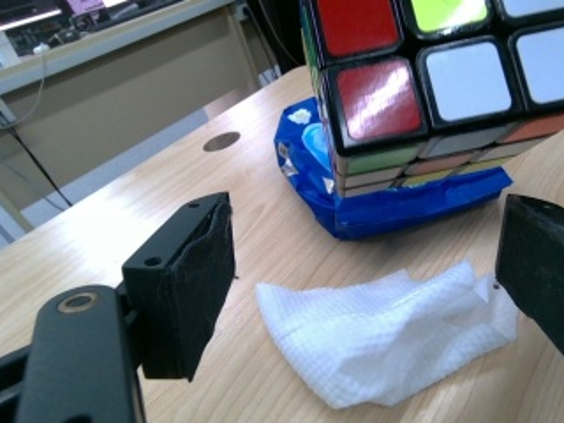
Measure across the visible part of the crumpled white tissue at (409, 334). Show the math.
Physical span ≈ 11.9 cm
Edge pixels: (280, 350), (516, 322)
Span in the image = √((516 − 280)² + (350 − 322)²) = 238 px
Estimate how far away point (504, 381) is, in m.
0.17
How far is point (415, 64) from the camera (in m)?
0.09
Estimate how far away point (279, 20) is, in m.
1.36
